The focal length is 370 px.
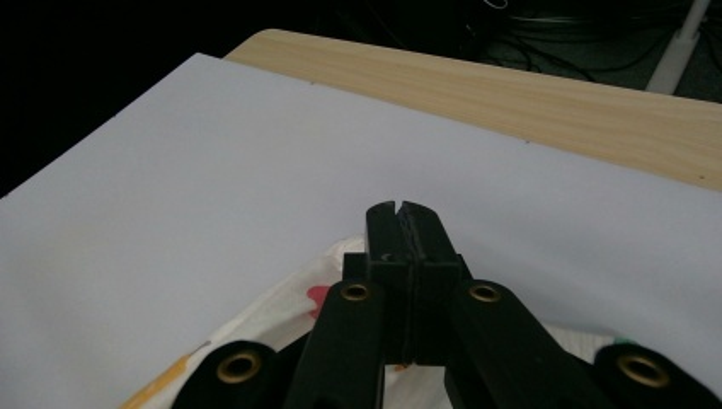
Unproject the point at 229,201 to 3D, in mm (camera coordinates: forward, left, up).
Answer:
(276, 98, 2)

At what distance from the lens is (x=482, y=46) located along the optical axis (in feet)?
4.524

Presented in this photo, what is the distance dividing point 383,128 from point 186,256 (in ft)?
0.551

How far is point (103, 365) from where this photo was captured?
21.5 centimetres

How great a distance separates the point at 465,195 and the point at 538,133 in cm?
9.1

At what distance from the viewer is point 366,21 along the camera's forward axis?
1.270m

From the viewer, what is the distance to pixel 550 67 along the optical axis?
1.277 m

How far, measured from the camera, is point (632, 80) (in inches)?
44.82

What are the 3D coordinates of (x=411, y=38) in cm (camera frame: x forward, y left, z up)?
(130.1, -17.9, 58.5)

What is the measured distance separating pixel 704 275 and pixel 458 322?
168 millimetres

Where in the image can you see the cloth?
(273, 321)

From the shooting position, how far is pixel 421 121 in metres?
0.275

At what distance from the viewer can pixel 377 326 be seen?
63mm

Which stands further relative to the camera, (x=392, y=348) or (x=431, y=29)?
(x=431, y=29)

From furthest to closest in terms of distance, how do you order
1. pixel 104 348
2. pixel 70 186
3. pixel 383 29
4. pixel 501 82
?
pixel 383 29 > pixel 70 186 > pixel 501 82 > pixel 104 348

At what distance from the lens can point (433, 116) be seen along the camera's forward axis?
0.276 m

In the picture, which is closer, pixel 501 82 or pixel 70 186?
pixel 501 82

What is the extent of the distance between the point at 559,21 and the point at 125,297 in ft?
5.178
